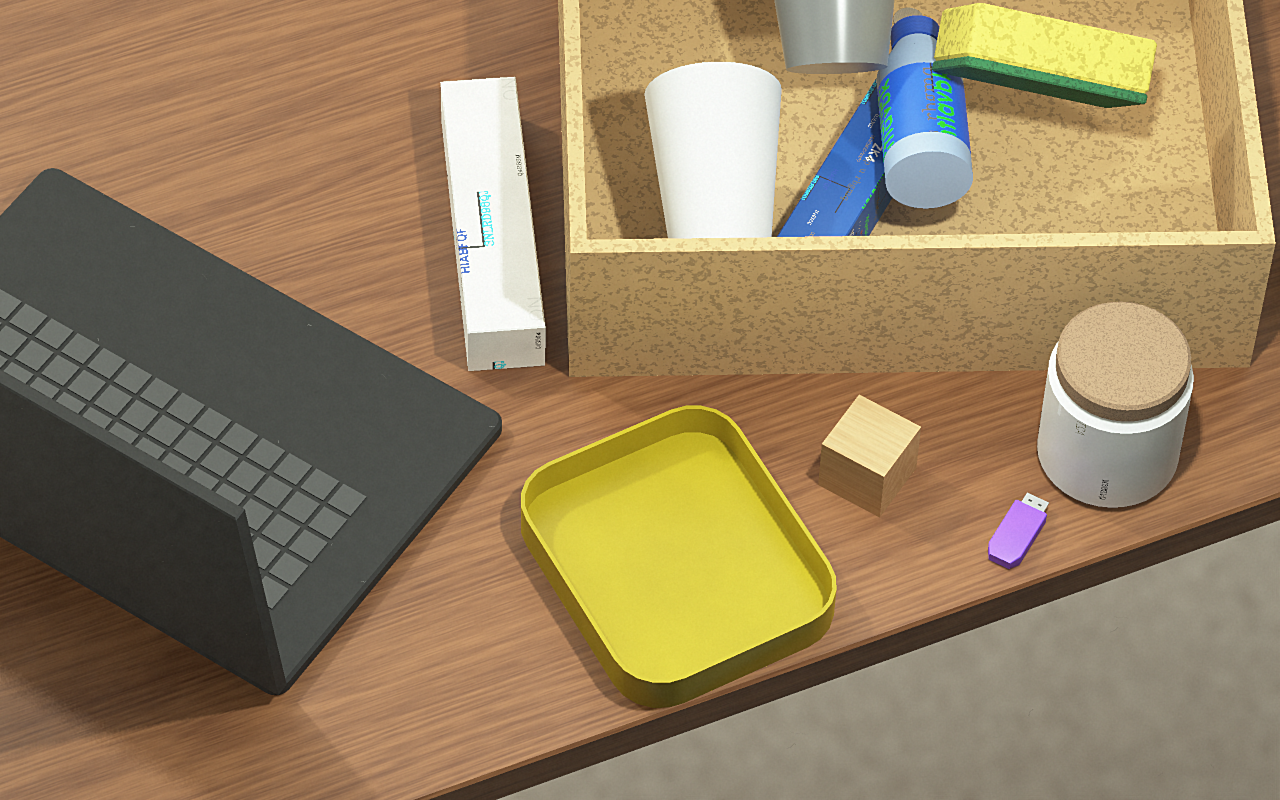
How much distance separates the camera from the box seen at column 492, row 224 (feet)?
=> 9.4
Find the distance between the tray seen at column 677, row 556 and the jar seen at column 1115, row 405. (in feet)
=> 0.9
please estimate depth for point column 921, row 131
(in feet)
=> 9.3
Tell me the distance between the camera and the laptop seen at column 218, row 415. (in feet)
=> 9.3
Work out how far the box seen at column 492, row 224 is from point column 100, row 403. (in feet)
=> 0.8
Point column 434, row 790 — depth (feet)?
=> 8.8
